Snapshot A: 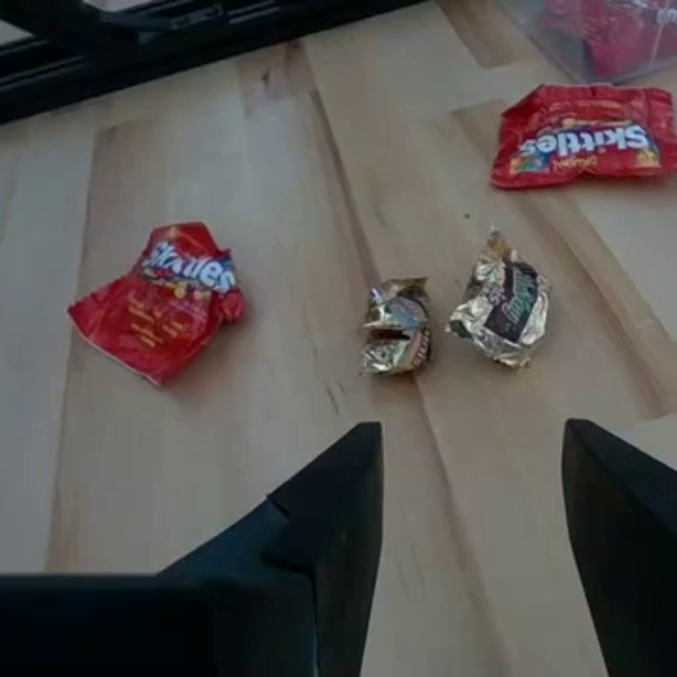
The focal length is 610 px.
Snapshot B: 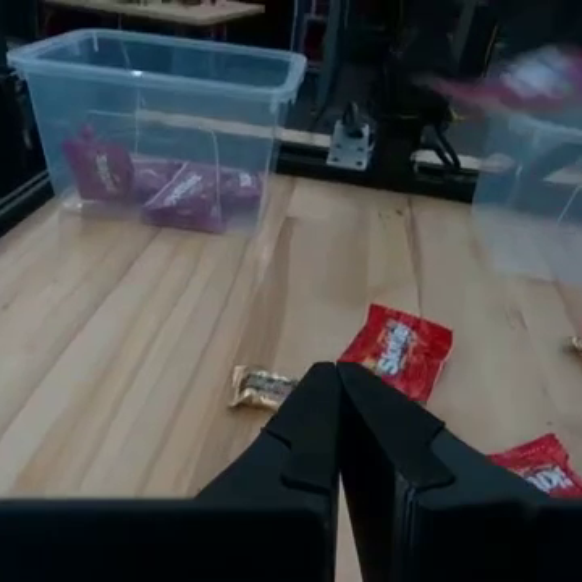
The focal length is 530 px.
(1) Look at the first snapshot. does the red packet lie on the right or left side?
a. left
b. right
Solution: a
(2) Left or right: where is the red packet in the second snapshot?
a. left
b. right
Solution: b
